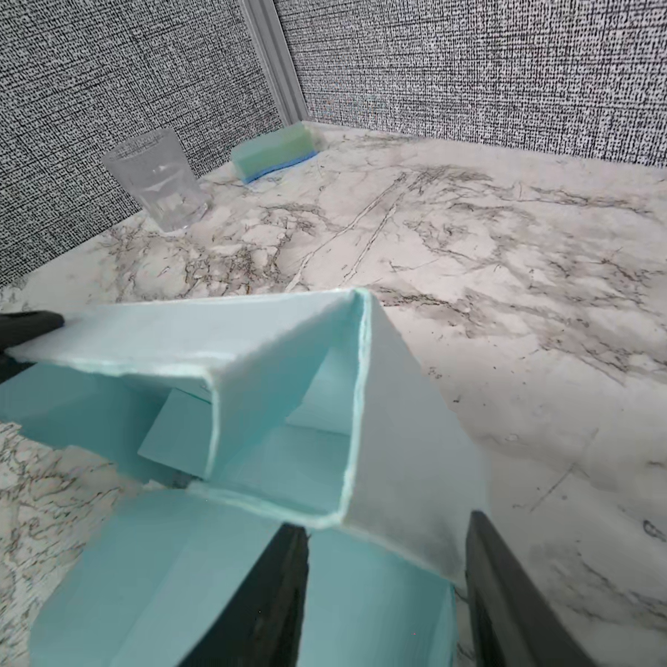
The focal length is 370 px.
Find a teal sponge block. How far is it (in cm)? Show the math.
Pixel: (283, 147)
Opposite edges: (234, 166), (311, 136)
Span in the image = sqrt((311 - 234)^2 + (166 - 136)^2) = 83 px
True span: about 11.2 cm
Depth = focal length * true span / span in the image = 370 * 11.2 / 83 = 49.9 cm
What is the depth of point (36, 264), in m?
0.536
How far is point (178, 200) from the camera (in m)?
0.457
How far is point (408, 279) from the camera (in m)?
0.299
